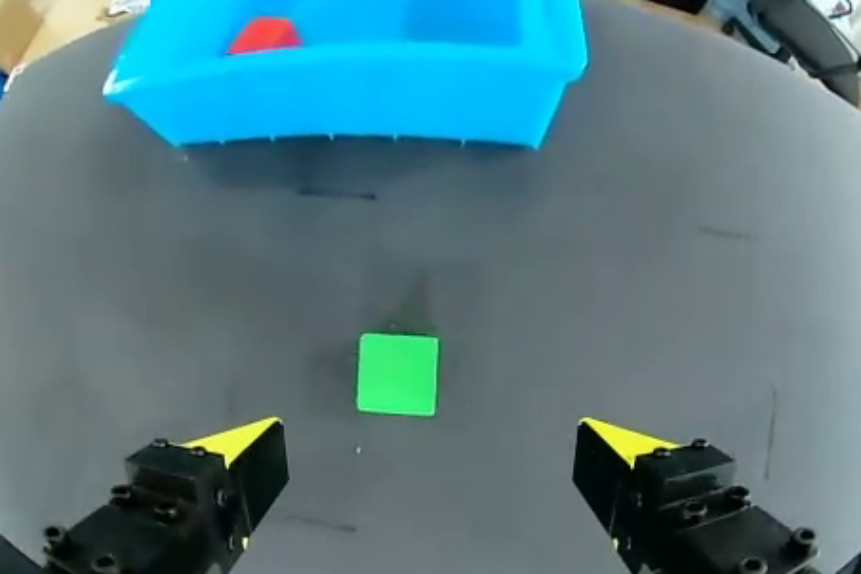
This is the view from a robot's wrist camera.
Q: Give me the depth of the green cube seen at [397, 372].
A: ~14.3 centimetres.
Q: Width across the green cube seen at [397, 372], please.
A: ~2.9 centimetres.
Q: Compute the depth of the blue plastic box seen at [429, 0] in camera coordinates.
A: ~21.1 centimetres.
